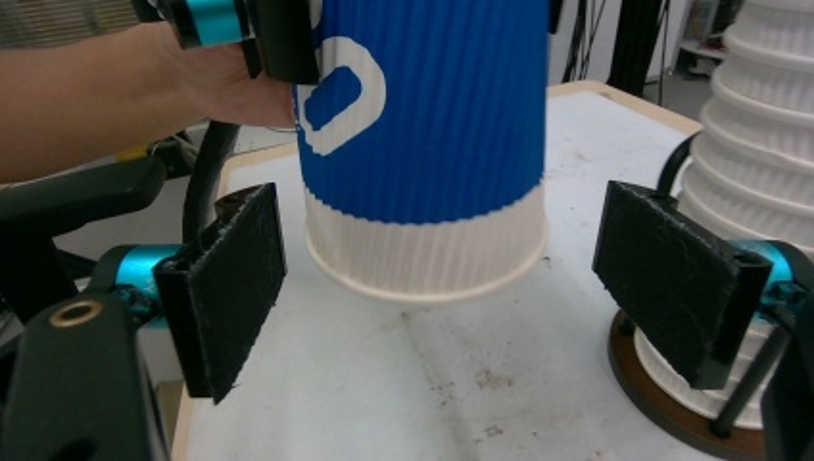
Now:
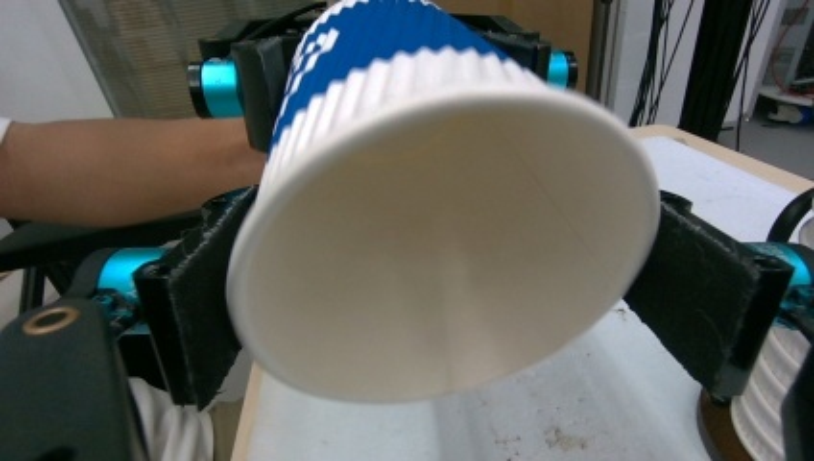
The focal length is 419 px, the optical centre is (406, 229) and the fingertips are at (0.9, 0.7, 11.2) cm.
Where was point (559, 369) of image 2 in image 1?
[490, 317]
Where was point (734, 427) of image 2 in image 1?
[637, 354]
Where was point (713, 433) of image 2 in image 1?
[620, 360]
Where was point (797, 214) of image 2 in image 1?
[681, 158]
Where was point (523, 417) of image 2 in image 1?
[456, 364]
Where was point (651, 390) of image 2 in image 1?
[570, 328]
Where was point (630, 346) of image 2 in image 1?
[554, 291]
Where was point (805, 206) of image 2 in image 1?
[686, 151]
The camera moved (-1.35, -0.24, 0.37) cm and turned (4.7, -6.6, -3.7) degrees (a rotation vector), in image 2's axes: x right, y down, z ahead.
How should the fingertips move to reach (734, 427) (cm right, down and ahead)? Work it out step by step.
In image 1: (637, 354)
Lens distortion: small
Without the rotation = (637, 354) rotated by (-4.7, 6.6, 3.7) degrees = (702, 422)
Shift in x = 702 - 734 = -32 px
Pixels from centre = 702 - 406 = 296 px
Depth = (focal length * move right - pixels from centre * move ahead) / shift = (419 * (-1.35) - 296 * 0.37) / (-32) = (-565.65 - 109.52) / (-32) = -675.17 / (-32) = 21.1 cm
Right of the camera ≈ 16.7 cm
Down from the camera ≈ 10.1 cm
Offset = (right, down, depth) - fingertips = (16.7, 10.1, 21.1) - (0.9, 0.7, 11.2) = (15.8, 9.4, 9.9) cm
Between the fingers? no
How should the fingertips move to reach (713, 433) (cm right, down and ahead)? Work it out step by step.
In image 1: (620, 360)
Lens distortion: small
Without the rotation = (620, 360) rotated by (-4.7, 6.6, 3.7) degrees = (682, 426)
Shift in x = 682 - 713 = -31 px
Pixels from centre = 682 - 406 = 276 px
Depth = (focal length * move right - pixels from centre * move ahead) / shift = (419 * (-1.35) - 276 * 0.37) / (-31) = (-565.65 - 102.12) / (-31) = -667.77 / (-31) = 21.5 cm
Right of the camera ≈ 15.9 cm
Down from the camera ≈ 10.6 cm
Offset = (right, down, depth) - fingertips = (15.9, 10.6, 21.5) - (0.9, 0.7, 11.2) = (15.0, 9.9, 10.3) cm
Between the fingers? no
